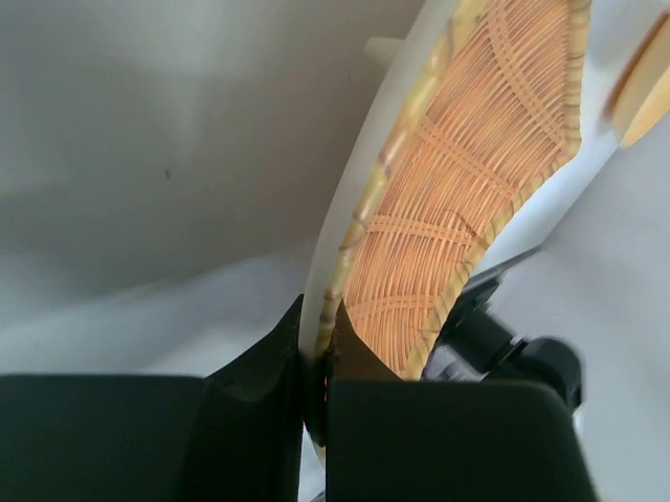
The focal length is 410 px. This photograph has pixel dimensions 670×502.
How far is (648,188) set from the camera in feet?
1.92

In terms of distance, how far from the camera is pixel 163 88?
88mm

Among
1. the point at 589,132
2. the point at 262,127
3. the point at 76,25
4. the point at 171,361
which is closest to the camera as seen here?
the point at 76,25

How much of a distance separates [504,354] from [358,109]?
37.8cm

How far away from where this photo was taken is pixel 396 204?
0.16m

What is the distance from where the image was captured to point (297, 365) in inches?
3.62

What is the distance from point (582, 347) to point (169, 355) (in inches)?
27.68

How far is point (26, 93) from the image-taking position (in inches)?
2.84

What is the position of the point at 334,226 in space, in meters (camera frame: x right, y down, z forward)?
(0.000, -0.006, 0.089)

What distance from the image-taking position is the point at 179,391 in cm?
3.4

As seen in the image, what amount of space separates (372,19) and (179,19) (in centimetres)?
5.7

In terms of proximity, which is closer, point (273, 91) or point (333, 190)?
point (273, 91)

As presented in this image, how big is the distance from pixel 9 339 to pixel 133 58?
7.7cm

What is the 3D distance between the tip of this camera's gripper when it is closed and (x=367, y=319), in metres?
0.03

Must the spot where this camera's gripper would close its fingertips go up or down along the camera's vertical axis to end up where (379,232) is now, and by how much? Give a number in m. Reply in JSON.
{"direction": "up", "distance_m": 0.025}

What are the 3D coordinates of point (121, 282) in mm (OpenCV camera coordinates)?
(-60, 8, 115)

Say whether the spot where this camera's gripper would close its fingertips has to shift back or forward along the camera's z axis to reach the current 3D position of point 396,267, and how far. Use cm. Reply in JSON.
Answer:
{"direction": "forward", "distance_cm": 2.8}

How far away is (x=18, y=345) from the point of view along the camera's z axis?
4.14 inches

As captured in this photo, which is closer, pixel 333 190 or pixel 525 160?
pixel 333 190

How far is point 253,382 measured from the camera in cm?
7.3

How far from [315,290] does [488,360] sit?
1.294 ft

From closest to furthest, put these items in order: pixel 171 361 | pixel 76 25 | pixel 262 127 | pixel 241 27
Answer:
1. pixel 76 25
2. pixel 241 27
3. pixel 262 127
4. pixel 171 361

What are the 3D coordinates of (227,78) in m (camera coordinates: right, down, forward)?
(-0.025, -0.042, 0.097)

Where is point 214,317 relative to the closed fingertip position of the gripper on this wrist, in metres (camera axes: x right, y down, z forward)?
(-0.040, 0.007, 0.007)

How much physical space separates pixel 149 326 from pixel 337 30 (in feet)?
0.35

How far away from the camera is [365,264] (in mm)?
157

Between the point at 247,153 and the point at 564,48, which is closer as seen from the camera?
the point at 247,153
